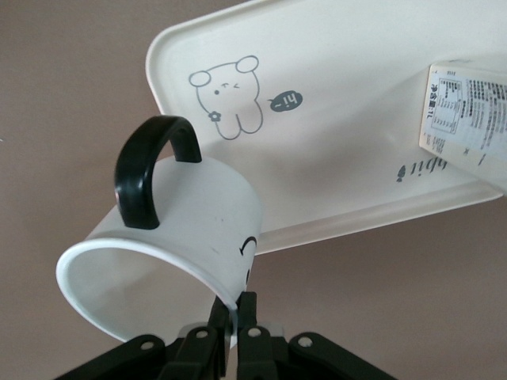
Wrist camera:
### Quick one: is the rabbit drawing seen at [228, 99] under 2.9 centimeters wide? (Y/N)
N

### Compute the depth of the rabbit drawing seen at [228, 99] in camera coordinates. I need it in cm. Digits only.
26.3

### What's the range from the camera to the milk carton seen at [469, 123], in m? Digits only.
0.221

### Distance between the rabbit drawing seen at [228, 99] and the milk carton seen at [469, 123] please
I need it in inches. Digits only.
7.3

